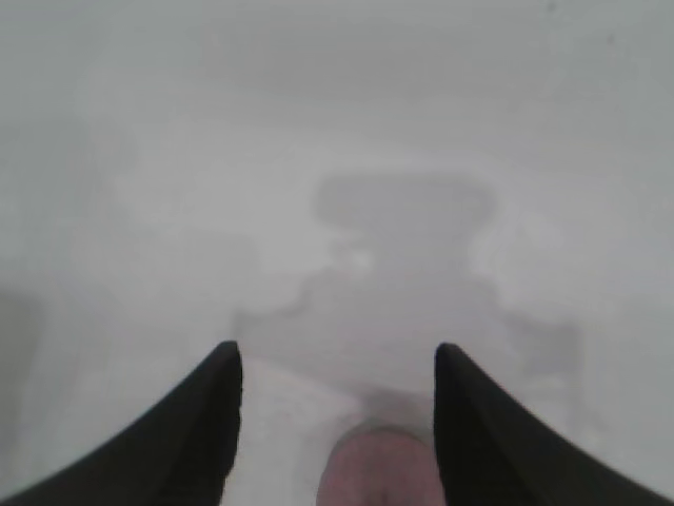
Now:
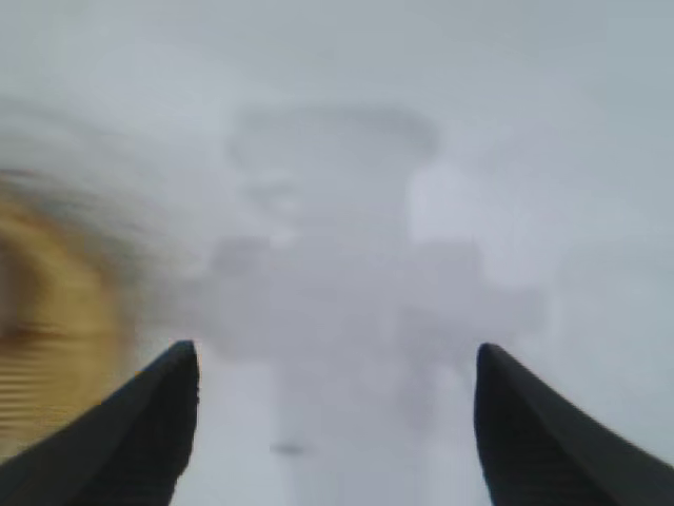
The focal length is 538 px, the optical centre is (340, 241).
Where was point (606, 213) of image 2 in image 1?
[506, 281]
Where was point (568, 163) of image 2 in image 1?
[463, 246]
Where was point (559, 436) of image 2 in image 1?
on the gripper
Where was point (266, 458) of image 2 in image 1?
out of view
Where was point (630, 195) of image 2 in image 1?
[523, 262]
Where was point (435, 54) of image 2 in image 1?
[336, 181]
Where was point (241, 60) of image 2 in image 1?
[190, 217]
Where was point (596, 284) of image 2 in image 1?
[514, 344]
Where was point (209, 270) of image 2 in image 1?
hidden
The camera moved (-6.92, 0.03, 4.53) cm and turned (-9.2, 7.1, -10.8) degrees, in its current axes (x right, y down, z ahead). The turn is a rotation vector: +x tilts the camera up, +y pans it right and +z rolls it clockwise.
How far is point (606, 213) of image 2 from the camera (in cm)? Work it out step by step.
In image 1: (506, 281)
Lens distortion: small
Without the rotation = (506, 281) rotated by (9.2, -7.1, 10.8) degrees = (433, 218)
Shift in x = 433 − 606 = -173 px
Pixels from centre = 433 − 340 = 93 px
Depth = (focal length × move right − pixels from centre × move ahead) / shift = (538 × (-6.92) − 93 × 4.53) / (-173) = (-3722.96 − 421.29) / (-173) = -4144.25 / (-173) = 24.0 cm
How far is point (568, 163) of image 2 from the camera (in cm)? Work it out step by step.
In image 1: (463, 246)
Lens distortion: small
Without the rotation = (463, 246) rotated by (9.2, -7.1, 10.8) degrees = (400, 177)
Shift in x = 400 − 568 = -168 px
Pixels from centre = 400 − 340 = 60 px
Depth = (focal length × move right − pixels from centre × move ahead) / shift = (538 × (-6.92) − 60 × 4.53) / (-168) = (-3722.96 − 271.8) / (-168) = -3994.76 / (-168) = 23.8 cm
